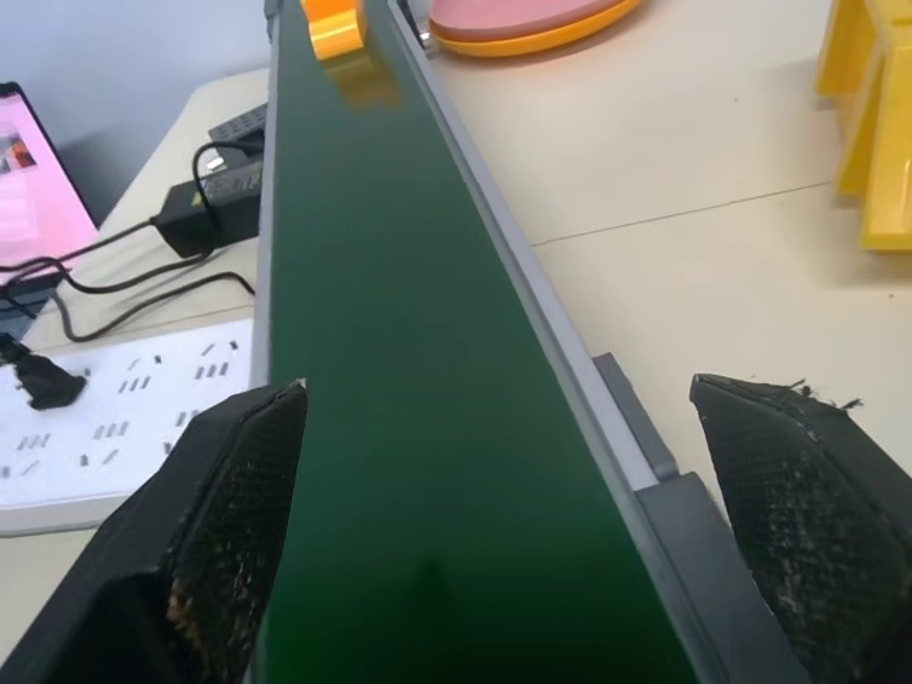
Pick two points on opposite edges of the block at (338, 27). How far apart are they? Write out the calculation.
Actual size ≈ 3.8 cm
Endpoints: (309, 30), (363, 25)
Apparent size = √((363 − 309)² + (30 − 25)²) = 54 px
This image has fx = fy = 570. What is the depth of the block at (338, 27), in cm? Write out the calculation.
Distance = focal length × actual size ÷ apparent size = 570 × 3.8 ÷ 54 = 40.1 cm
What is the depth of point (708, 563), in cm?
10.5
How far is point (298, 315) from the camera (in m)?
0.195
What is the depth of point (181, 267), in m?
0.379
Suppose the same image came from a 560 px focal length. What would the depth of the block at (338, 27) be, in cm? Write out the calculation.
Distance = focal length × actual size ÷ apparent size = 560 × 3.8 ÷ 54 = 39.4 cm
